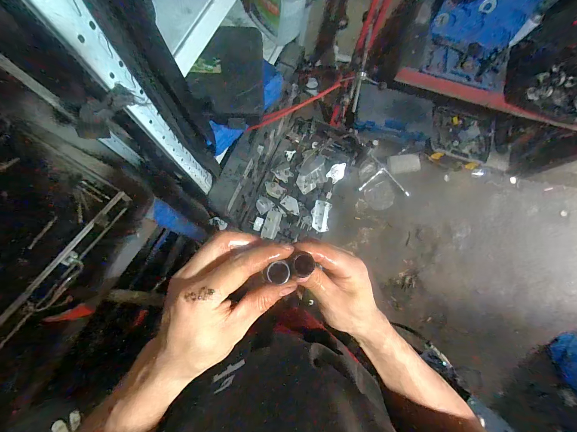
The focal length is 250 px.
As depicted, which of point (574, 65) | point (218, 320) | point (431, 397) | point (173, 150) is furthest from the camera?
point (574, 65)

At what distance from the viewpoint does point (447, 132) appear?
154.1 cm

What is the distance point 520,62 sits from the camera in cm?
106.9

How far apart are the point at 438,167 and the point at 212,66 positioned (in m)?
1.426

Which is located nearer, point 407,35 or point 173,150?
point 173,150

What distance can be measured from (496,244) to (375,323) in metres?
1.681

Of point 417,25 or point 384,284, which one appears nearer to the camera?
point 417,25

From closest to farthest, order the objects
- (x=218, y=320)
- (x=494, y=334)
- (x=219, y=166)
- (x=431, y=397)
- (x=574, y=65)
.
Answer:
(x=218, y=320) → (x=431, y=397) → (x=219, y=166) → (x=574, y=65) → (x=494, y=334)

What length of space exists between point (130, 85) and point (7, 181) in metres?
0.452

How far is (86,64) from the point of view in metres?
0.316

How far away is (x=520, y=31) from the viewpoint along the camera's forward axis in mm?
1037

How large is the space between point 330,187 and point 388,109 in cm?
56.8

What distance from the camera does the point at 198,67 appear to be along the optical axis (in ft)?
2.296

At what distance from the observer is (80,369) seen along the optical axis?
622 millimetres

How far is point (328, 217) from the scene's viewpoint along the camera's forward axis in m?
1.376

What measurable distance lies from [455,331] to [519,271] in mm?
535

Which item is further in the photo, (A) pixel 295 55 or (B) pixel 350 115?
(B) pixel 350 115

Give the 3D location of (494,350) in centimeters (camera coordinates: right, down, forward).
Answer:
(111.6, 73.0, 137.7)

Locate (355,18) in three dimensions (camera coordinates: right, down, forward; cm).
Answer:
(35.0, -103.3, 133.0)

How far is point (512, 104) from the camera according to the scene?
1.089 metres

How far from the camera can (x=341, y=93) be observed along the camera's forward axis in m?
1.289

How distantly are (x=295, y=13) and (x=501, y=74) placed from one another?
0.917m

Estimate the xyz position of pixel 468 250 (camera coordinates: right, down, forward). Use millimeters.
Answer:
(1097, 214, 1551)
